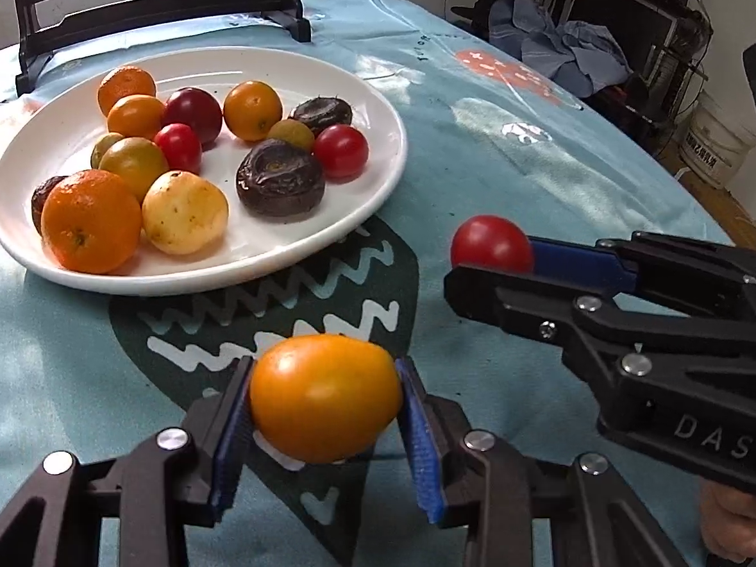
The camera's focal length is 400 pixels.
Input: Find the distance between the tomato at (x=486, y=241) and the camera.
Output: 12.1 cm.
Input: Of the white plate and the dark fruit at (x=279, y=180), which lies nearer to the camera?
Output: The dark fruit.
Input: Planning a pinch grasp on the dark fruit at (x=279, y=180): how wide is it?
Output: 4.5 cm.
